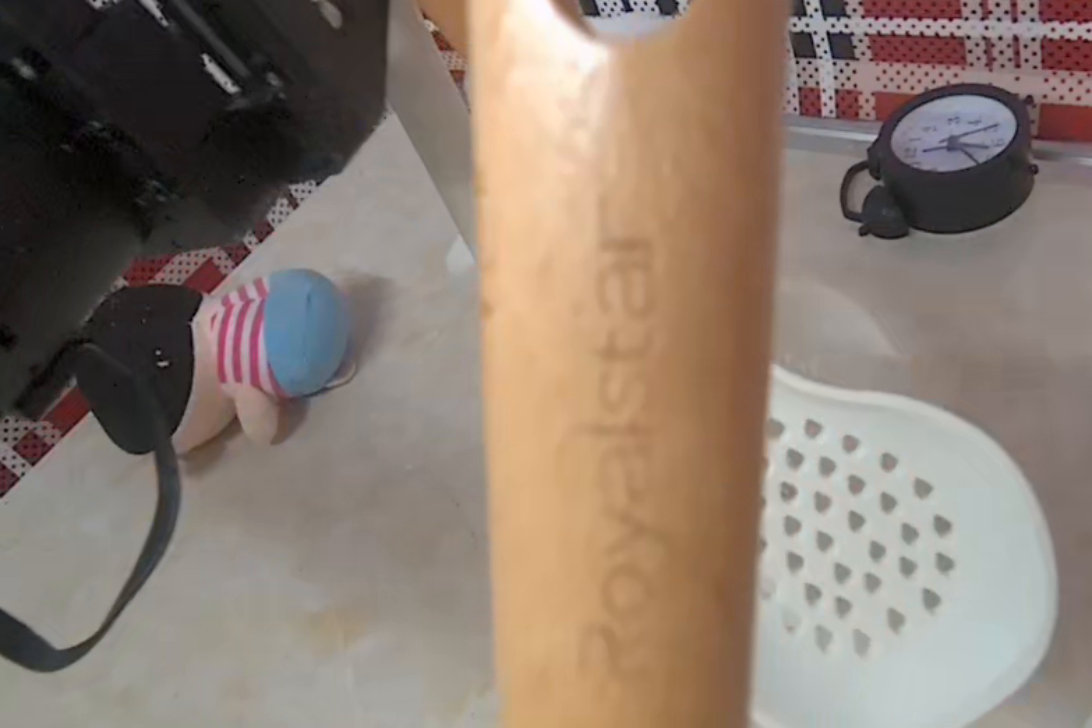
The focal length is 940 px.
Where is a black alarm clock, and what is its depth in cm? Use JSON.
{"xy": [950, 165], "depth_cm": 55.6}
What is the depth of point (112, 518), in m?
0.649
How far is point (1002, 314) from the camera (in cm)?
50.8
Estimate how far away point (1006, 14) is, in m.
0.586
